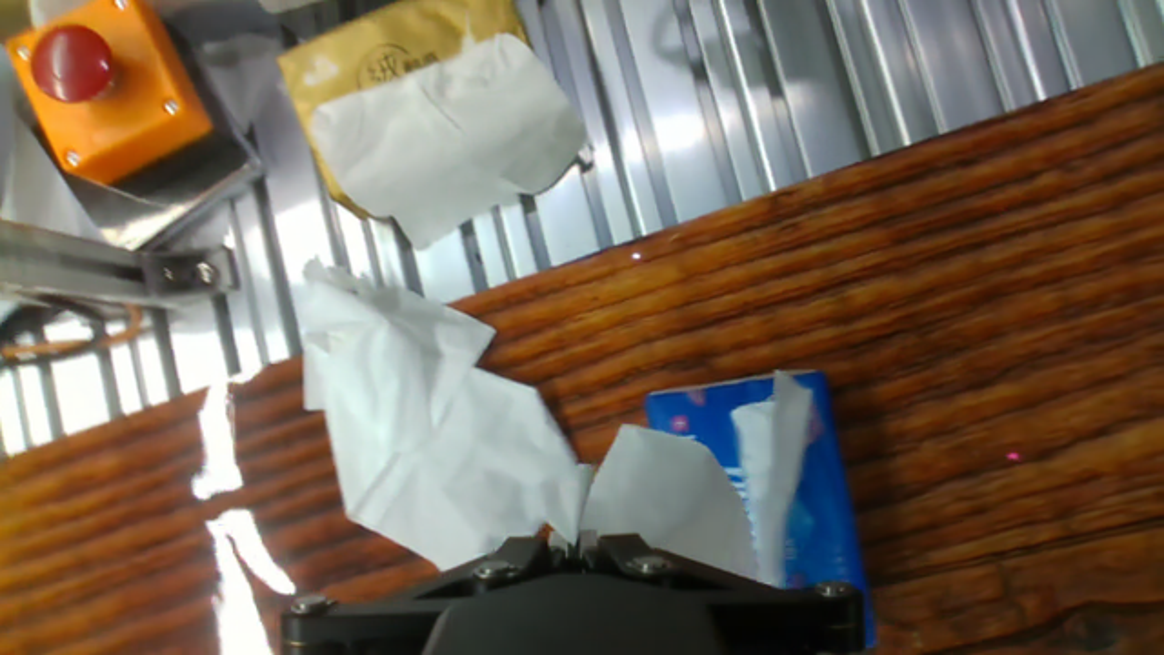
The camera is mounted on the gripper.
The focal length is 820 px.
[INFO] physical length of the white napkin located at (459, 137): 12.7 cm
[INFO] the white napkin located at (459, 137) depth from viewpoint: 43.8 cm
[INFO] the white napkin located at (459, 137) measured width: 8.5 cm
